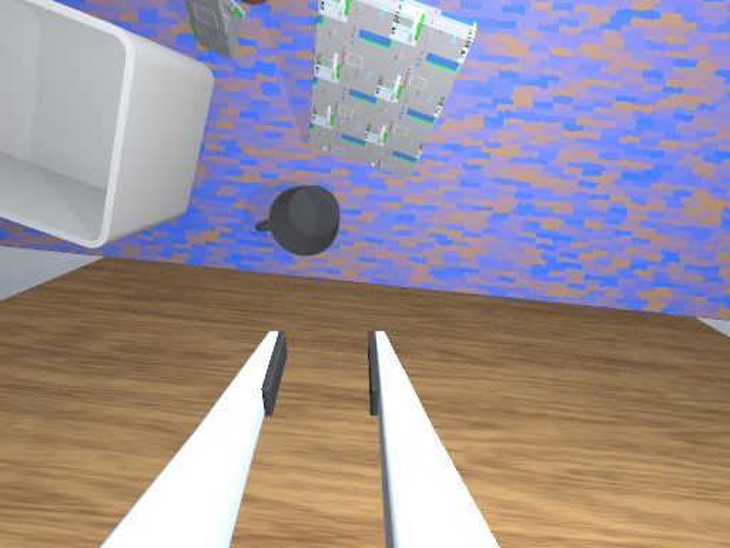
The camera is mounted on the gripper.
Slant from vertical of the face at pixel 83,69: 90 deg
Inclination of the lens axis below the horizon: 71 deg
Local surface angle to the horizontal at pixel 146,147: 90 deg
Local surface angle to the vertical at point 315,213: 90 deg
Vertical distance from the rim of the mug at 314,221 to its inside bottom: 8 centimetres
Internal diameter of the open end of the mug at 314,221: 10 centimetres
